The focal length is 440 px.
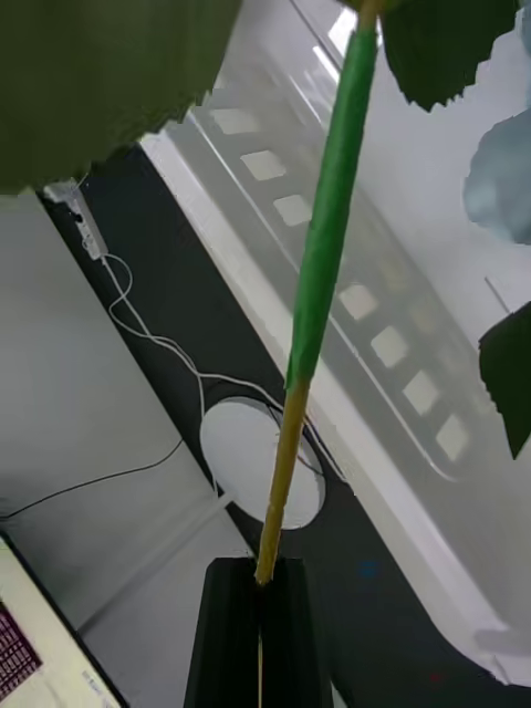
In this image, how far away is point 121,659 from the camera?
52.37 inches

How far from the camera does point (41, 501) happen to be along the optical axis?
1.268m

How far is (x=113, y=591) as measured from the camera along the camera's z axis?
1.339 m

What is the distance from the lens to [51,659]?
39.20 inches

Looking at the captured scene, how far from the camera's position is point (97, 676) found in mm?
1027

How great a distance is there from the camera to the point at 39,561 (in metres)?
1.274

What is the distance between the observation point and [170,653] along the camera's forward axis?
144.7cm

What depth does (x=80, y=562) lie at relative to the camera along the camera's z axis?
4.306 ft

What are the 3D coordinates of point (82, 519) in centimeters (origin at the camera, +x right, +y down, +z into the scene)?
(-53.7, 49.2, 128.1)

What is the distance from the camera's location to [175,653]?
4.774 ft
